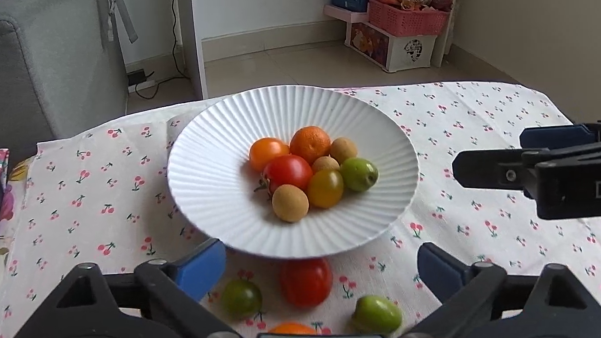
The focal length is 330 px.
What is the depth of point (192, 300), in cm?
7.5
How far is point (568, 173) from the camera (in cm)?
9.3
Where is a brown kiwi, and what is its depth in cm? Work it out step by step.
Position in the image: (290, 202)
Opposite edges: (272, 195), (307, 213)
Size in pixels = √((307 − 272)² + (213 − 195)²) = 39 px
Physical size ≈ 2.9 cm
Distance from the camera = focal length × physical size / size in pixels = 330 × 2.9 / 39 = 24.5 cm
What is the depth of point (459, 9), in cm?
115.5
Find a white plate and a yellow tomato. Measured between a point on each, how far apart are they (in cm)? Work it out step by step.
White plate: pixel (208, 185), depth ≈ 25.4 cm
Yellow tomato: pixel (325, 188), depth ≈ 25.4 cm
Difference across the image ≈ 9.4 cm
Depth difference = 25.4 − 25.4 = 0.0 cm
Straight-line distance = √(difference across the image² + depth difference²) = √(9.4² + 0.0²) = 9.4 cm
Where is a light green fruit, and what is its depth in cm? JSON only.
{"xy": [376, 313], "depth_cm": 19.3}
